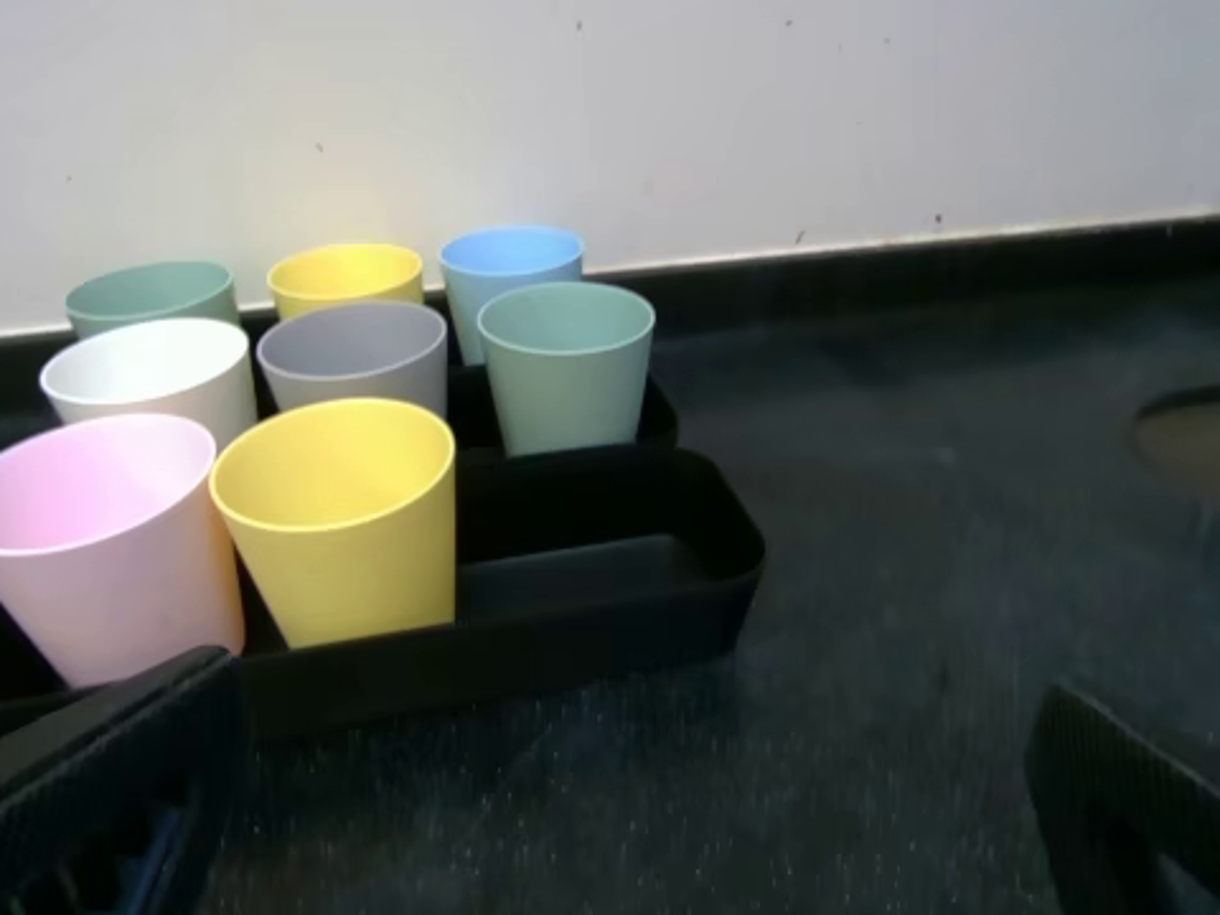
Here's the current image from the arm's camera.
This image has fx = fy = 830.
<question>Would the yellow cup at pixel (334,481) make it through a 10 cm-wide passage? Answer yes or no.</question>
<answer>yes</answer>
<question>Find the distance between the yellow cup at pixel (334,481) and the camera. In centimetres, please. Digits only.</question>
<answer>28.6</answer>
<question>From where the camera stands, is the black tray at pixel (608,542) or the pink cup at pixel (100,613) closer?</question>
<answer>pink cup</answer>
